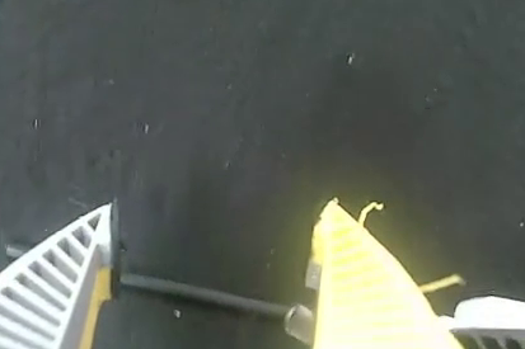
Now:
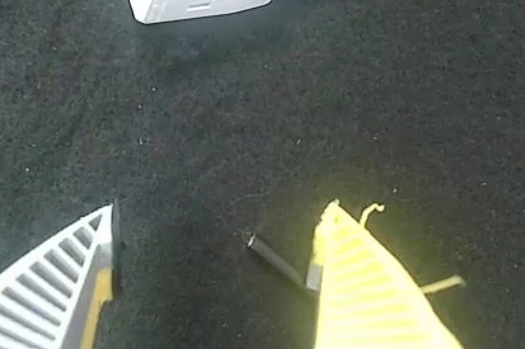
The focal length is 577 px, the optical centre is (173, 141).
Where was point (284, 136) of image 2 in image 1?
[20, 124]
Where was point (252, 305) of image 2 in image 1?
hidden
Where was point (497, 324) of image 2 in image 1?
[280, 206]
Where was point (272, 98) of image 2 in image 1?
out of view
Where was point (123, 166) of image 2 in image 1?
out of view
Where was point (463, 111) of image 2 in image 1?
[187, 26]
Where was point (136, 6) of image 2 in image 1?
out of view
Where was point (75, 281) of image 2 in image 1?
on the gripper
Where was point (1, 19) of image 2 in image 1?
out of view
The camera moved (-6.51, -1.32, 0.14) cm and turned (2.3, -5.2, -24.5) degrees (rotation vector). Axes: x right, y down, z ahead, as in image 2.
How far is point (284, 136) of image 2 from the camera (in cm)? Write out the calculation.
In image 1: (20, 124)
Lens distortion: small
Corrected for the turn = (20, 124) rotated by (-2.3, 5.2, 24.5) degrees = (89, 97)
Parallax in x = 89 - 284 = -195 px
Pixels from centre = 89 - 173 = -84 px
Depth = (focal length * move right - pixels from centre * move ahead) / parallax = (577 * (-6.51) - (-84) * 0.14) / (-195) = (-3756.27 - (-11.76)) / (-195) = -3744.51 / (-195) = 19.2 cm
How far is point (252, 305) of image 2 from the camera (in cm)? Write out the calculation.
In image 1: hidden, so can't triangulate
Depth ~ 17.4 cm
